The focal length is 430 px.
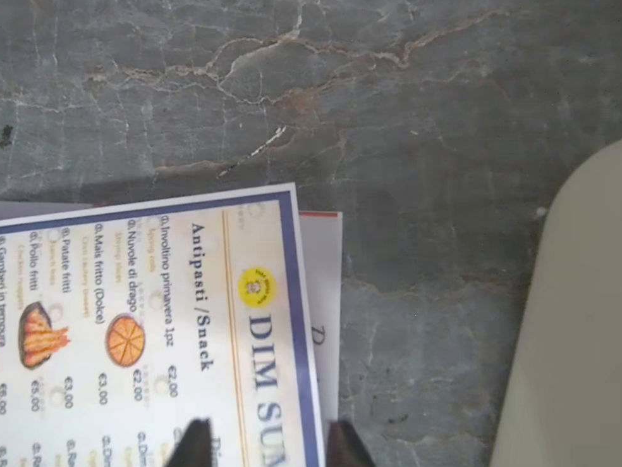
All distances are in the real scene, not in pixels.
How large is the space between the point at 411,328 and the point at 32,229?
15.3 centimetres

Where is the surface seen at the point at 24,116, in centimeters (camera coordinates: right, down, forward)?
(-11.8, -4.5, 16.2)

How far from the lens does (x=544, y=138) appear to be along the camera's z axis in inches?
7.03

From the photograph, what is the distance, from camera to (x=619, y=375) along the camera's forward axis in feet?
0.385

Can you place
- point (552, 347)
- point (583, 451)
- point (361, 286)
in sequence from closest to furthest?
point (583, 451) → point (552, 347) → point (361, 286)

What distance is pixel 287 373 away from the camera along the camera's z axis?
16.6 centimetres

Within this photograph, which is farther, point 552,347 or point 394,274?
point 394,274

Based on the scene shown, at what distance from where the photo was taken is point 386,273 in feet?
0.560

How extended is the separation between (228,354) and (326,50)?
0.395ft

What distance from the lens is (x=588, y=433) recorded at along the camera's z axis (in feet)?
0.404

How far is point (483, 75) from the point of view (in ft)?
0.584

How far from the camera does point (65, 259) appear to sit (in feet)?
0.528

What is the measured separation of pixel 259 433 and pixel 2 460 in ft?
0.316

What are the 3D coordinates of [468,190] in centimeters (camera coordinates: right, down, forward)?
(6.2, -1.7, 17.5)

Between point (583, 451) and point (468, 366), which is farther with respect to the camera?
point (468, 366)

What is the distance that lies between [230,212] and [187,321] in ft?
0.139

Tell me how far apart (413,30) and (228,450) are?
17.2cm

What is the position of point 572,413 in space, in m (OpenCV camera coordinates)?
(0.073, 0.047, 0.131)

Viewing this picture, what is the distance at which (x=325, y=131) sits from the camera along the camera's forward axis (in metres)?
0.172

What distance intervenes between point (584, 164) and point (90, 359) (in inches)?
7.80

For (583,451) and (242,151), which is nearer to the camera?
(583,451)

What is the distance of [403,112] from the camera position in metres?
0.174

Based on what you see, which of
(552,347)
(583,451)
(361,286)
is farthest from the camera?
(361,286)
